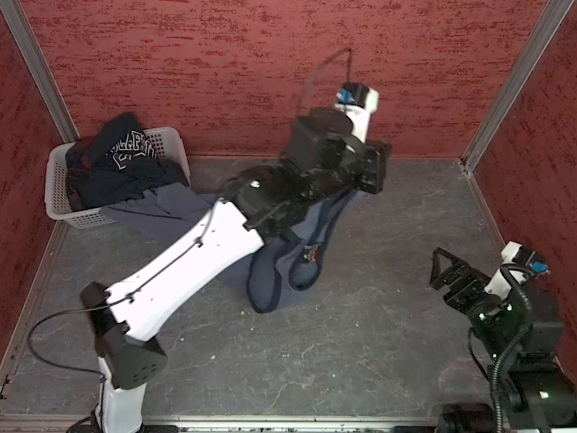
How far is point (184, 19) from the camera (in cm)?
93.3
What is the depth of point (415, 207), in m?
1.130
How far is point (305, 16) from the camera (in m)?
0.928
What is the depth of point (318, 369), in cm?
85.2
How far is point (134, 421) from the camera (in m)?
0.628
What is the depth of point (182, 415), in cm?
79.5
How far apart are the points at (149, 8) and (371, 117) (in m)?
0.617
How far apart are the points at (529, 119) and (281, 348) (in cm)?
83.1
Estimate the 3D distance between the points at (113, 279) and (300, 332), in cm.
45.9
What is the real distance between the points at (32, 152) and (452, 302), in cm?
98.6
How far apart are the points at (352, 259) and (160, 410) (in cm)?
55.2
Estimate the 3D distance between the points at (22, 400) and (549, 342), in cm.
91.0
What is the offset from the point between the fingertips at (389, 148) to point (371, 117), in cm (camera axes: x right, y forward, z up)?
-5.2, -8.3, 3.3
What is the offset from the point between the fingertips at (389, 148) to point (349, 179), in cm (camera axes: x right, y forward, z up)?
-8.5, -9.4, -5.3
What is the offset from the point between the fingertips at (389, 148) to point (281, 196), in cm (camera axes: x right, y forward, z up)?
-18.0, -17.2, -7.6
